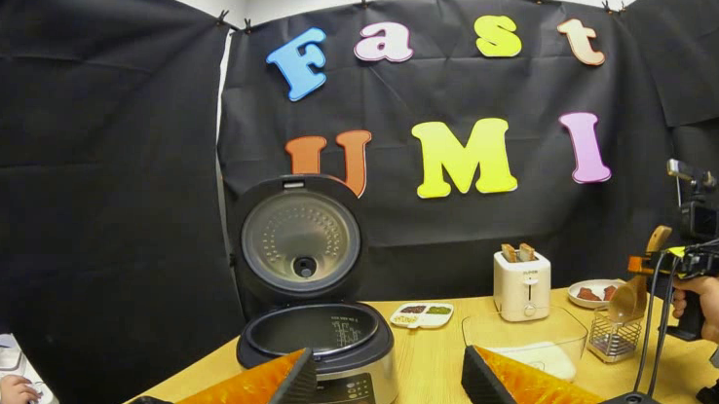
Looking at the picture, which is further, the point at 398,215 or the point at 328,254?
the point at 398,215

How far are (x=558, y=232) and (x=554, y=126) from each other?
0.424 meters

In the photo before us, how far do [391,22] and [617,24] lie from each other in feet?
3.338

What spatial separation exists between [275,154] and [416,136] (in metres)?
0.515

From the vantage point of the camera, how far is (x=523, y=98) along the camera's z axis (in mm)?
945

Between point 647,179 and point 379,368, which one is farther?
point 647,179

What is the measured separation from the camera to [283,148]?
3.660ft

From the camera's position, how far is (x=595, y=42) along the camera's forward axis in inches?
33.24

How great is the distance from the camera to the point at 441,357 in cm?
51.2

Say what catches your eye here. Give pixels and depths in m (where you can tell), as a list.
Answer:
- rice cooker (322, 347)
- white toaster (521, 284): 0.595 m
- chopstick holder (616, 335): 0.364 m

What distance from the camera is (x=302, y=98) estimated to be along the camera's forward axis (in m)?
1.123

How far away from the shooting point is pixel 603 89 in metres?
0.820

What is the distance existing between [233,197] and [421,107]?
2.615ft

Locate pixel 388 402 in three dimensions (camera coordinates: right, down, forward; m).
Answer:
(0.029, 0.298, 0.328)

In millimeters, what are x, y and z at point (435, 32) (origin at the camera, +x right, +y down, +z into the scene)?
(273, -758, 1023)

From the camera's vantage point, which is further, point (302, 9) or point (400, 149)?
point (302, 9)

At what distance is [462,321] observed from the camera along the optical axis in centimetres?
64.9

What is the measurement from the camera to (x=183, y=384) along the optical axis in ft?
1.321
